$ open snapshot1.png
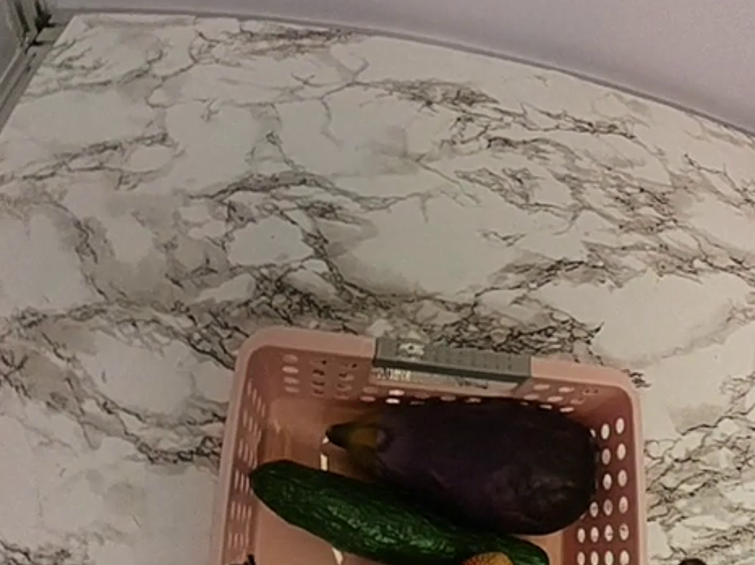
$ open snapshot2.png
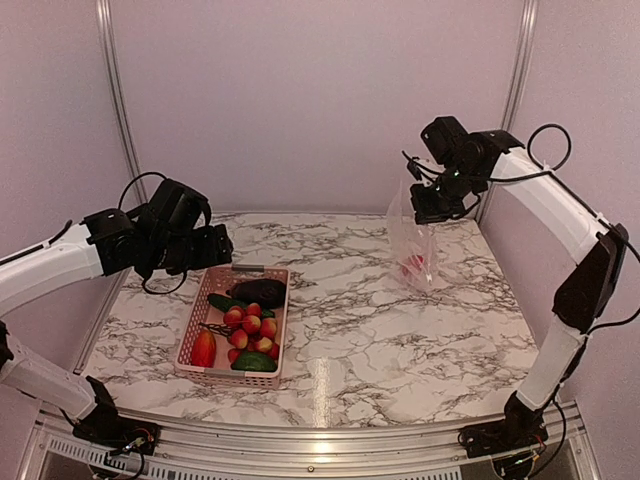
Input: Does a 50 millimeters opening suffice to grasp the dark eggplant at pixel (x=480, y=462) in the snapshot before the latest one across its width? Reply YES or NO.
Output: NO
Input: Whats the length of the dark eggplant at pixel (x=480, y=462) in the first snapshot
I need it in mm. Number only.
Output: 148
